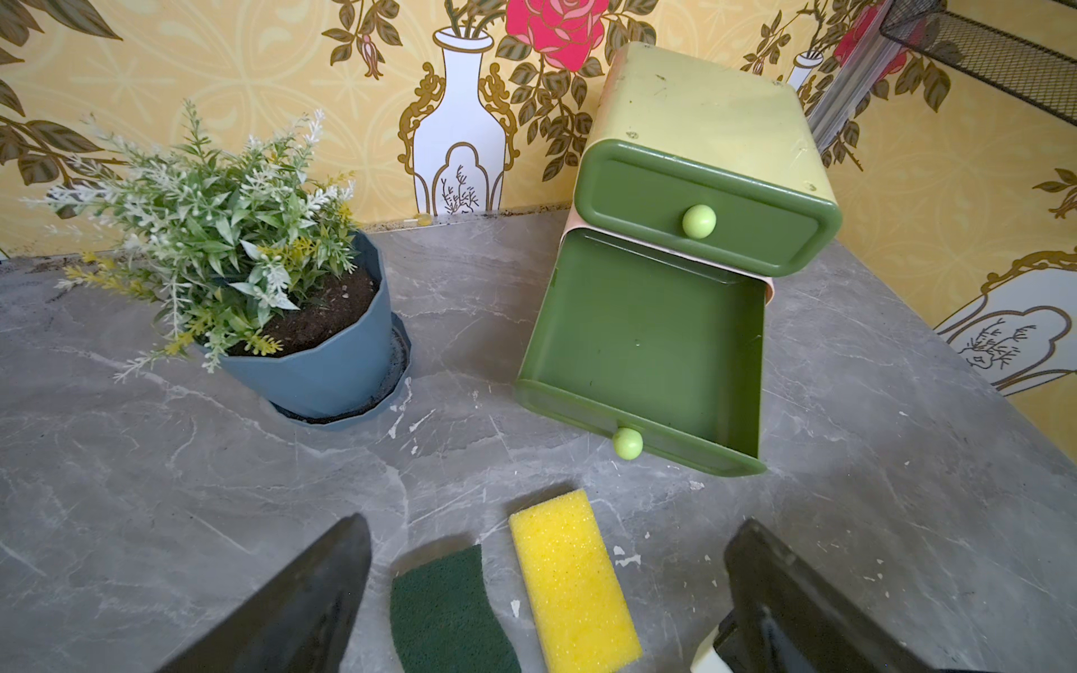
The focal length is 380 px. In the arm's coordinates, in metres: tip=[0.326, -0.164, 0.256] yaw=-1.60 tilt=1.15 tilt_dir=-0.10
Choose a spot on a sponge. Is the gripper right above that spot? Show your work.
Sponge: pixel (589, 639)
Going straight down, the gripper lands at: (490, 610)
Gap right in the image: about 0.072 m
Gap up in the image: about -0.015 m
Image right, in the arm's axes = (cos(yaw), sin(yaw)) = (cos(-1.60), sin(-1.60)) = (-0.029, -1.000)
Image up, in the arm's axes = (-sin(yaw), cos(yaw)) = (1.000, -0.029)
Move = gap right * image right + gap up * image up = 0.072 * (-0.029, -1.000) + (-0.015) * (1.000, -0.029) = (-0.017, -0.072) m
New position = tip + move = (0.326, -0.164) + (-0.017, -0.072) = (0.309, -0.236) m
Length of the move = sqrt((-0.017)^2 + (-0.072)^2) = 0.074 m
Lined up (within 0.02 m)? 0.074 >= 0.02, so no
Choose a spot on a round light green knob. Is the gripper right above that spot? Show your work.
Round light green knob: pixel (701, 218)
Going straight down, the gripper lands at: (490, 610)
Gap right in the image: about 0.130 m
Gap up in the image: about 0.218 m
Image right, in the arm's axes = (cos(yaw), sin(yaw)) = (cos(-1.60), sin(-1.60)) = (-0.029, -1.000)
Image up, in the arm's axes = (-sin(yaw), cos(yaw)) = (1.000, -0.029)
Move = gap right * image right + gap up * image up = 0.130 * (-0.029, -1.000) + 0.218 * (1.000, -0.029) = (0.214, -0.136) m
New position = tip + move = (0.326, -0.164) + (0.214, -0.136) = (0.540, -0.300) m
Length of the move = sqrt(0.214^2 + (-0.136)^2) = 0.254 m
Lined up (within 0.02 m)? 0.254 >= 0.02, so no
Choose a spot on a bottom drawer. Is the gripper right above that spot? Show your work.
Bottom drawer: pixel (645, 351)
Going straight down, the gripper lands at: (490, 610)
Gap right in the image: about 0.130 m
Gap up in the image: about 0.190 m
Image right, in the arm's axes = (cos(yaw), sin(yaw)) = (cos(-1.60), sin(-1.60)) = (-0.029, -1.000)
Image up, in the arm's axes = (-sin(yaw), cos(yaw)) = (1.000, -0.029)
Move = gap right * image right + gap up * image up = 0.130 * (-0.029, -1.000) + 0.190 * (1.000, -0.029) = (0.186, -0.136) m
New position = tip + move = (0.326, -0.164) + (0.186, -0.136) = (0.512, -0.300) m
Length of the move = sqrt(0.186^2 + (-0.136)^2) = 0.230 m
Lined up (within 0.02 m)? 0.230 >= 0.02, so no
